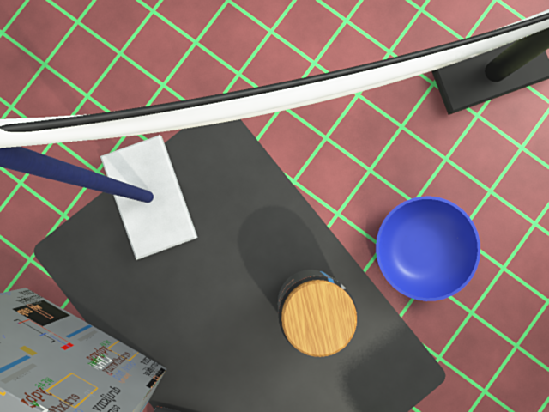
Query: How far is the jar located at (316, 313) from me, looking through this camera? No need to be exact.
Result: I'd say 46 cm.
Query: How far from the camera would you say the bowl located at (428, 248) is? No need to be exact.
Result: That's 58 cm.
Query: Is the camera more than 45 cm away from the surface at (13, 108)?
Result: Yep.
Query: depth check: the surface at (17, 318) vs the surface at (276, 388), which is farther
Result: The surface at (276, 388) is further away.
